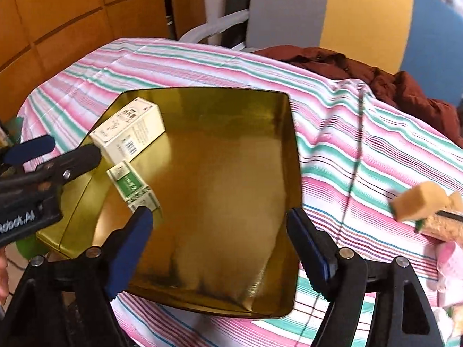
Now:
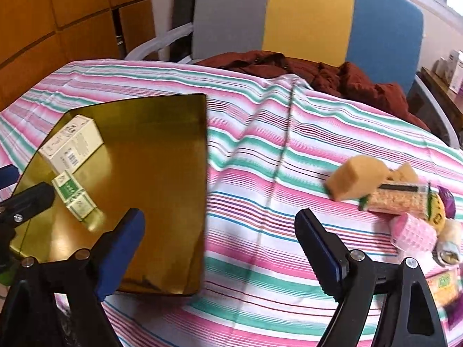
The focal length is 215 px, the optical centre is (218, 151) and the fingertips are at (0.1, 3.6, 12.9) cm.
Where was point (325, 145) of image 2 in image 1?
[391, 162]
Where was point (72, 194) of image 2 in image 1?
[134, 191]
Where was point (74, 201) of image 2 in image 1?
[137, 200]
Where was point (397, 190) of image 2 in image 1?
[449, 218]
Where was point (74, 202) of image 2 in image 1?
[137, 201]
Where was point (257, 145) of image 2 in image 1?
[333, 154]
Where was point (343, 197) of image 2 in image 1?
[405, 219]
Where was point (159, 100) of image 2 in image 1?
[234, 92]
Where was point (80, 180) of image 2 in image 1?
[139, 171]
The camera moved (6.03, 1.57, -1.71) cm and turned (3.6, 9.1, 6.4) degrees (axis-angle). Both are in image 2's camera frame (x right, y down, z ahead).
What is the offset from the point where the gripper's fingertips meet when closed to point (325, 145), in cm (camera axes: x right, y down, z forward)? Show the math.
In image 1: (391, 162)
Lens distortion: too large to triangulate
Depth ≈ 31.5 cm
Right of the camera ≈ 17.1 cm
Down from the camera ≈ -0.9 cm
Offset = (right, down, depth) - fingertips = (17.1, -0.9, 31.5) - (0.1, 3.6, 12.9) = (17.0, -4.5, 18.6) cm
Between the fingers? no
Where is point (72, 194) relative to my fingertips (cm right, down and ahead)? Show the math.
In image 1: (134, 191)
Lens distortion: too large to triangulate
Depth ≈ 21.1 cm
Right of the camera ≈ -17.7 cm
Down from the camera ≈ 5.2 cm
Offset = (right, down, depth) - fingertips = (-17.7, 5.2, 21.1) - (0.1, 3.6, 12.9) = (-17.8, 1.6, 8.2) cm
Between the fingers? no
